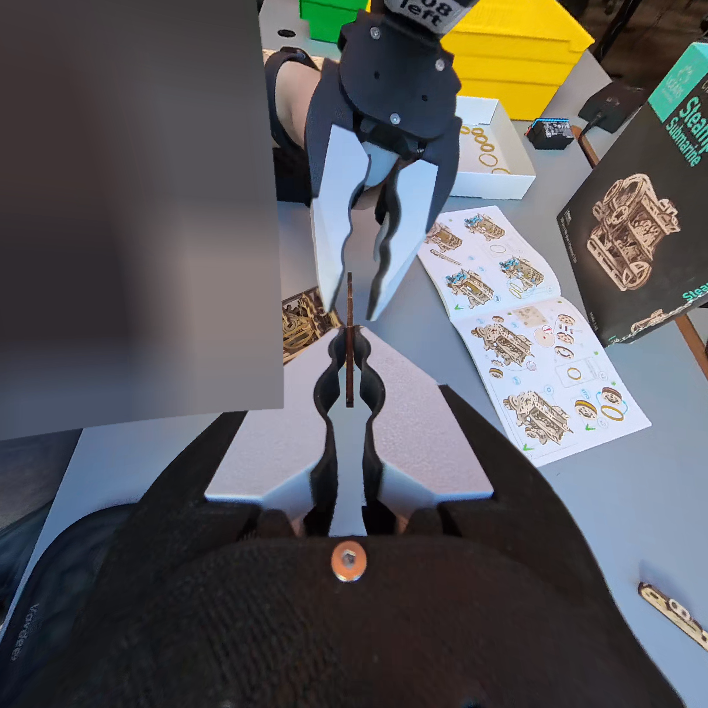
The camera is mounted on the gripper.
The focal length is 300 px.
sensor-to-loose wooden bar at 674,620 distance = 20.9 centimeters
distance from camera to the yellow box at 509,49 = 41.2 centimeters
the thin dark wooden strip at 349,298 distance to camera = 18.1 centimeters
